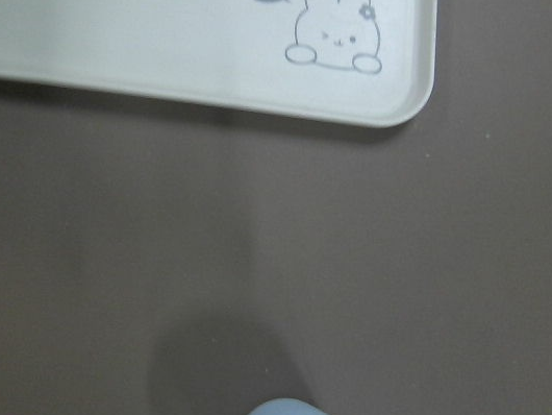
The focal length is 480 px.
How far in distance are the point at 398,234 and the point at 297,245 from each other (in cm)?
7.0

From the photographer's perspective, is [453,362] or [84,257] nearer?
[84,257]

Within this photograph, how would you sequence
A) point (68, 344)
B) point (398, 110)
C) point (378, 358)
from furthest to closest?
point (398, 110)
point (378, 358)
point (68, 344)

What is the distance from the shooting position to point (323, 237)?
1.048 ft

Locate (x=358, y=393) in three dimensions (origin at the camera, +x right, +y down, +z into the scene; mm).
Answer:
(53, 119, 311)

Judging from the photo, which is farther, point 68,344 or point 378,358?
point 378,358

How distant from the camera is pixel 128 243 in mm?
301

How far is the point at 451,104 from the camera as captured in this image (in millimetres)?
344

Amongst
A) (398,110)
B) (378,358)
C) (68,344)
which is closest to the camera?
(68,344)

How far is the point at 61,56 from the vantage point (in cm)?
30.7

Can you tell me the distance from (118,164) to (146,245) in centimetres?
5.4

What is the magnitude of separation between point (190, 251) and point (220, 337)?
5.6 cm

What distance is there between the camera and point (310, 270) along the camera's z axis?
0.316m

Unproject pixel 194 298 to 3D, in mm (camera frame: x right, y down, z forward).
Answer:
(-51, 57, 303)

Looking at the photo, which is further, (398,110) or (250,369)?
(398,110)

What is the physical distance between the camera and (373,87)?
0.336m

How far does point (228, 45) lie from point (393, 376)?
244 mm

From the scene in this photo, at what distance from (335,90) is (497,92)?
122mm

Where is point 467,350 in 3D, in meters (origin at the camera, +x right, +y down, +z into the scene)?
(0.128, 0.096, 0.325)

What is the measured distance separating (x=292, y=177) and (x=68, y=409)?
0.194 metres

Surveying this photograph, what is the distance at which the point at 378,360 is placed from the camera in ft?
1.036

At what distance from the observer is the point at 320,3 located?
338mm

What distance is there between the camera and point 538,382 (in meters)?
0.331
